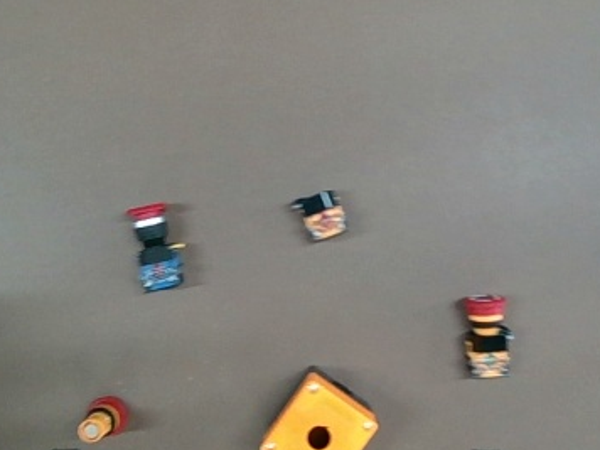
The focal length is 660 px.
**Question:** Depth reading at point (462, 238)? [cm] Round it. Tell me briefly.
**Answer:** About 62 centimeters from the camera.

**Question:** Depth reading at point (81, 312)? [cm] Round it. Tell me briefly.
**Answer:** About 63 centimeters from the camera.

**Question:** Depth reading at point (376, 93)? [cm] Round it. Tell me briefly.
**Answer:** About 62 centimeters from the camera.

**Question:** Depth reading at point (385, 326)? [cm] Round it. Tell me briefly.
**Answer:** About 62 centimeters from the camera.

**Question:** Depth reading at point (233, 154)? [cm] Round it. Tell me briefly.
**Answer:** About 62 centimeters from the camera.

